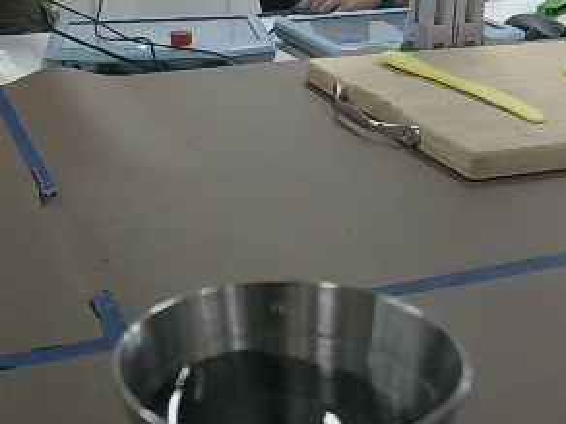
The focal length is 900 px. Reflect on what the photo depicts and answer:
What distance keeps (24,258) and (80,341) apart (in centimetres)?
8.3

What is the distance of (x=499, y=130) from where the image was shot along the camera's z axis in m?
0.554

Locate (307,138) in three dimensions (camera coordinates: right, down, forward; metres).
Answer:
(0.016, -0.048, 0.591)

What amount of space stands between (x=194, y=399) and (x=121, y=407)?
0.489 ft

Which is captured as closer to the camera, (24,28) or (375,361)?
(375,361)

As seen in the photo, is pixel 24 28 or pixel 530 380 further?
pixel 24 28

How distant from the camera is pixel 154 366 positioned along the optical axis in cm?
16.9

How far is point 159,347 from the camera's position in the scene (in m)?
0.171

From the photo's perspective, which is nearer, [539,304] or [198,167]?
[539,304]

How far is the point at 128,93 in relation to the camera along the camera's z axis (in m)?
0.676

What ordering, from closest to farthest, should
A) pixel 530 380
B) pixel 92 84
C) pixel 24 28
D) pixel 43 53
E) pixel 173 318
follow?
pixel 173 318 → pixel 530 380 → pixel 92 84 → pixel 43 53 → pixel 24 28

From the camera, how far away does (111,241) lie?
1.440ft

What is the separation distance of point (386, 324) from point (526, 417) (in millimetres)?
161

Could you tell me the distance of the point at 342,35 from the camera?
4.055 ft

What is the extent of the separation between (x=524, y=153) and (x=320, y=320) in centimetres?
37.1

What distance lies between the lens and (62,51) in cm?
111.8

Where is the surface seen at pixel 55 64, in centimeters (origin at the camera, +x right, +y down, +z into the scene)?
(-28.6, -18.5, 111.2)

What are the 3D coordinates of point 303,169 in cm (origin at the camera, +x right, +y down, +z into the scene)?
(1.2, -2.5, 53.7)

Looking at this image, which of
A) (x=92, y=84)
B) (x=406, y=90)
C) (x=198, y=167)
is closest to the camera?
(x=198, y=167)

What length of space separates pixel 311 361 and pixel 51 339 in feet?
0.650

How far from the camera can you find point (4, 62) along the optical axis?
3.316 feet

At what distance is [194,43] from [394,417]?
1036mm

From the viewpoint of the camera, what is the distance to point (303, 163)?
1.797ft
